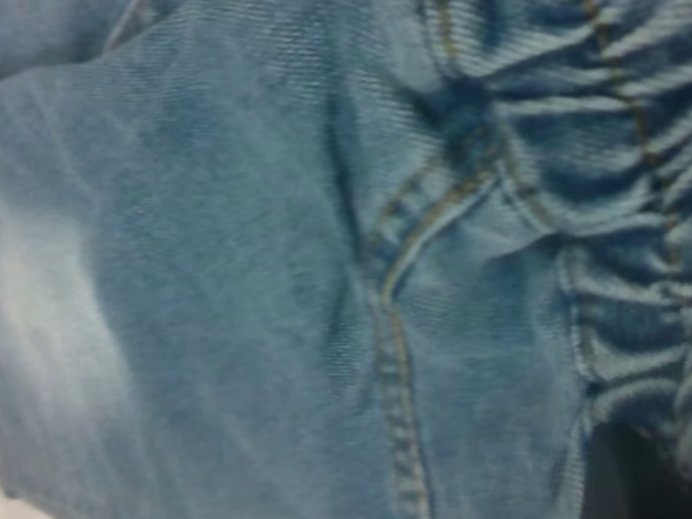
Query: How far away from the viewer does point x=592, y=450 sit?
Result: 12.4cm
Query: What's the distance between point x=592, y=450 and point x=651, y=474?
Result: 1.7cm
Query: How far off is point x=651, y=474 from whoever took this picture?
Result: 10.8cm
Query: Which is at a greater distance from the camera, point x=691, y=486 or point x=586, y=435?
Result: point x=586, y=435
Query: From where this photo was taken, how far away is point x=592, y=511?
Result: 12.3cm
